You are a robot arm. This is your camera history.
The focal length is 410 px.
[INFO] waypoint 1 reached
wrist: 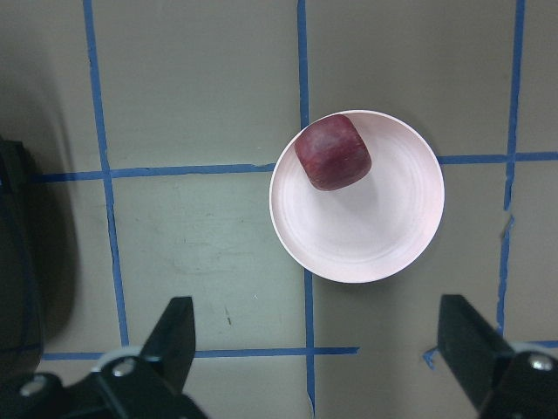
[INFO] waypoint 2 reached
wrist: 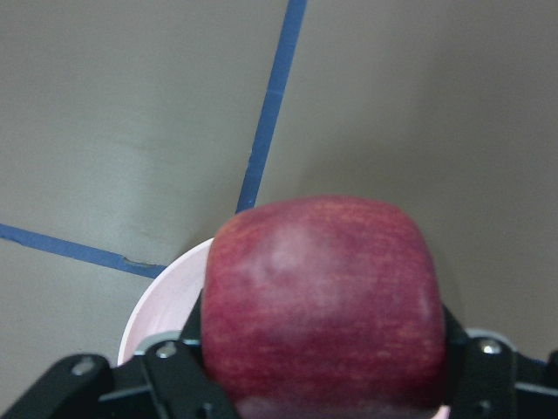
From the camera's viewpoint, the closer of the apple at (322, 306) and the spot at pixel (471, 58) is the apple at (322, 306).
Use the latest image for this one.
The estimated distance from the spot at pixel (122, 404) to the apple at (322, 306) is 2.2 inches.
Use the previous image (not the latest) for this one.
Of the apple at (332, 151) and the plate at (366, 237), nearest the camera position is the apple.
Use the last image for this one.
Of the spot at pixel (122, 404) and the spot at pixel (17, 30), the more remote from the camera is the spot at pixel (17, 30).
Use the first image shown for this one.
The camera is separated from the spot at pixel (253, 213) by 19.4 inches.
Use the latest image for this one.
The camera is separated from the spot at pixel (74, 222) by 9.6 inches.
